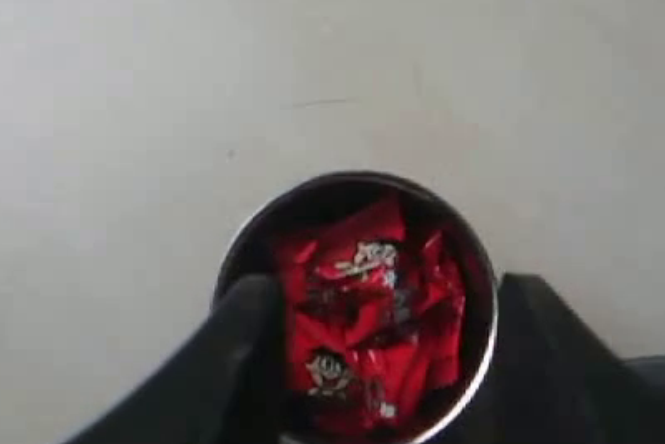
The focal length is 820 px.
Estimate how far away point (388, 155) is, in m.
0.279
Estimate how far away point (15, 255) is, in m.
0.262
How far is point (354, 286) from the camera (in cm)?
19.4
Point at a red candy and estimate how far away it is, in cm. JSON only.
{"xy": [374, 295], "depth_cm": 19.4}
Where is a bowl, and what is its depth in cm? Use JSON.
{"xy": [334, 195], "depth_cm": 20.1}
